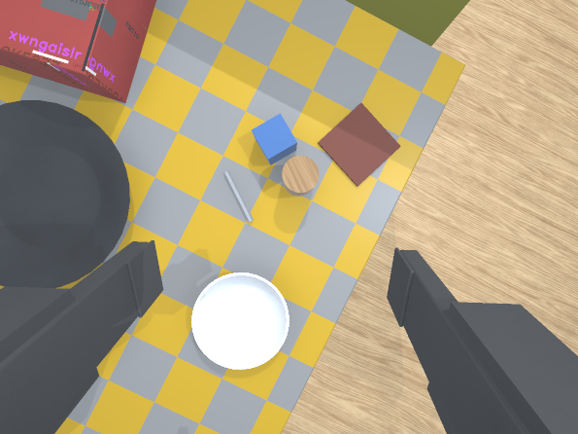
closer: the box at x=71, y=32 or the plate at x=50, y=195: box
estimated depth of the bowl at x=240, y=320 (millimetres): 319
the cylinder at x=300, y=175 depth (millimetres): 275
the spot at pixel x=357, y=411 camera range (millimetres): 946
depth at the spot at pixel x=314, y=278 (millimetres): 323
